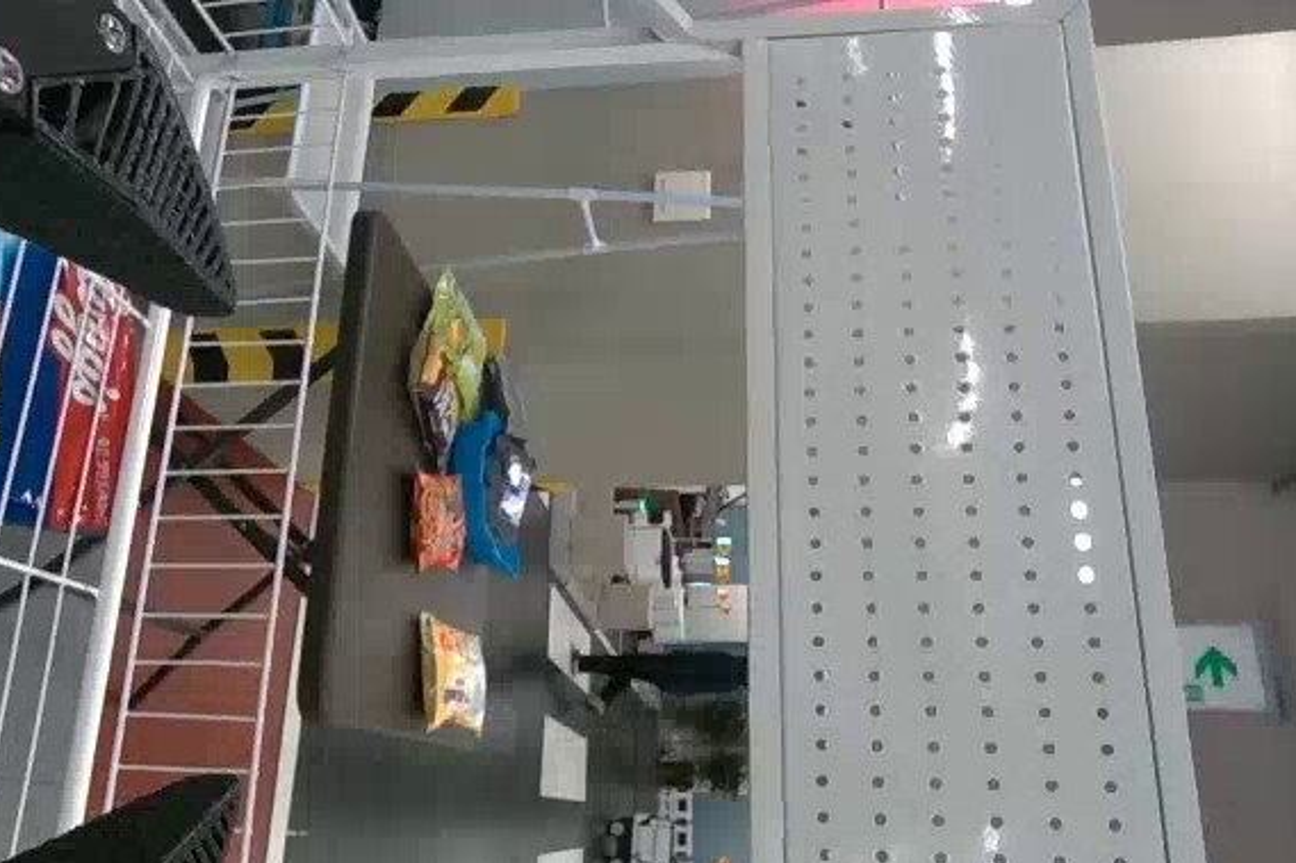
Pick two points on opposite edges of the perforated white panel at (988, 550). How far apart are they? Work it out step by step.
True size ≈ 19.3 cm
Endpoints: (749, 563), (1165, 542)
Size in the image = √((1165 − 749)² + (563 − 542)²) = 417 px
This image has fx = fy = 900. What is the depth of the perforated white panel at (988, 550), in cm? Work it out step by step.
Distance from the camera = focal length × true size / size in the image = 900 × 19.3 / 417 = 41.7 cm
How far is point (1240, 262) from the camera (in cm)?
147.7
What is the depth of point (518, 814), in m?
5.211
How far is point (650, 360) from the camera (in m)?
1.829
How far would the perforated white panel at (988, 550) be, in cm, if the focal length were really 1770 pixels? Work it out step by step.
Distance from the camera = focal length × true size / size in the image = 1770 × 19.3 / 417 = 81.9 cm
